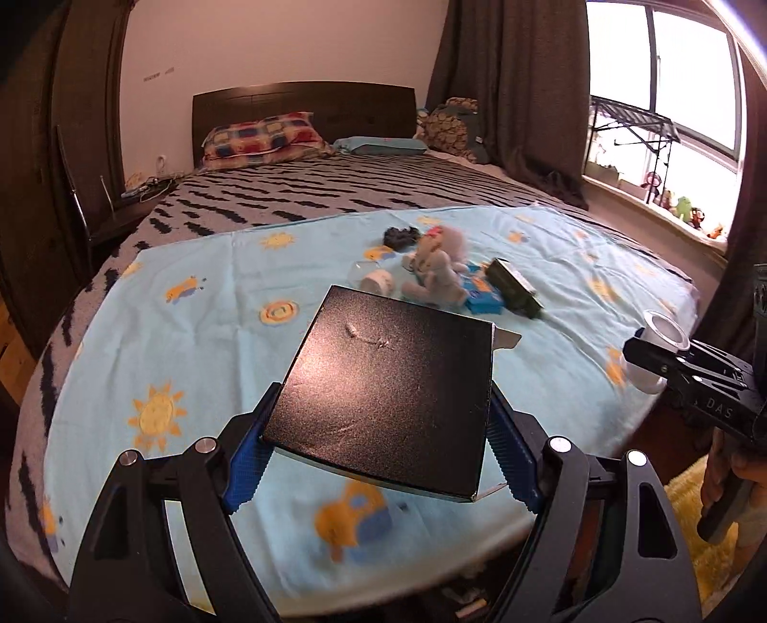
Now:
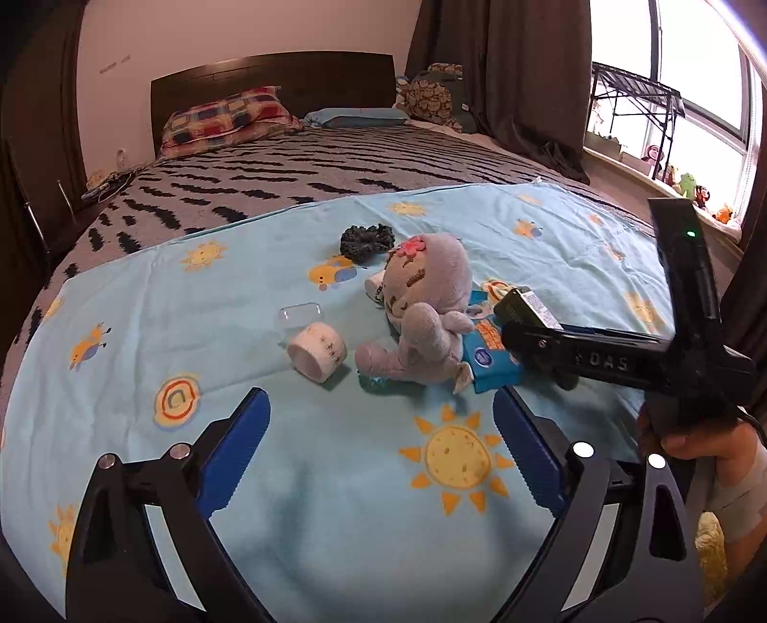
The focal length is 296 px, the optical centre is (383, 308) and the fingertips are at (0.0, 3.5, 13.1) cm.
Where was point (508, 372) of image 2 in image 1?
[492, 304]
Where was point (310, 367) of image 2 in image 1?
[375, 289]
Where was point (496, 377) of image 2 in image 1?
[484, 306]
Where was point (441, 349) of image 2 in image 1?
[450, 276]
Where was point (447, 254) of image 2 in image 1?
[455, 236]
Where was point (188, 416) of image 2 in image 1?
[291, 318]
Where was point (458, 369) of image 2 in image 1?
[459, 293]
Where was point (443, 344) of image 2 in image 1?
[450, 274]
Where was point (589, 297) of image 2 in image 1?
[557, 277]
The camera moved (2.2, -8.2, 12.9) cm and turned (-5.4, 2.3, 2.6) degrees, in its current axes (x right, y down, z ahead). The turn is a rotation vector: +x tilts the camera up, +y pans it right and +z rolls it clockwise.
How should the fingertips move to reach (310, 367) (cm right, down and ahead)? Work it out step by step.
In image 1: (375, 289)
Lens distortion: small
Without the rotation = (375, 289) rotated by (5.4, -2.3, -2.6) degrees = (361, 261)
Parallax in y = 261 - 367 = -106 px
Pixels from centre = 261 - 308 = -47 px
Depth = (focal length * move down - pixels from centre * move ahead) / parallax = (296 * (-8.2) - (-47) * 12.9) / (-106) = (-2427.2 - (-606.3)) / (-106) = -1820.9 / (-106) = 17.2 cm
Right of the camera: about -4.4 cm
Down from the camera: about 3.5 cm
Offset = (right, down, depth) - fingertips = (-4.4, 3.5, 17.2) - (0.0, 3.5, 13.1) = (-4.4, 0.0, 4.1) cm
Between the fingers? no
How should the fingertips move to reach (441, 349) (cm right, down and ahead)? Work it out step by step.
In image 1: (450, 276)
Lens distortion: small
Without the rotation = (450, 276) rotated by (5.4, -2.3, -2.6) degrees = (436, 245)
Parallax in y = 245 - 349 = -104 px
Pixels from centre = 245 - 308 = -63 px
Depth = (focal length * move down - pixels from centre * move ahead) / parallax = (296 * (-8.2) - (-63) * 12.9) / (-104) = (-2427.2 - (-812.7)) / (-104) = -1614.5 / (-104) = 15.5 cm
Right of the camera = (x - centre x) * depth / focal length = (441 - 383) * 15.5 / 296 = 3.0 cm
Down from the camera = (y - centre y) * depth / focal length = (349 - 308) * 15.5 / 296 = 2.1 cm
Offset = (right, down, depth) - fingertips = (3.0, 2.1, 15.5) - (0.0, 3.5, 13.1) = (3.0, -1.4, 2.4) cm
Between the fingers? no
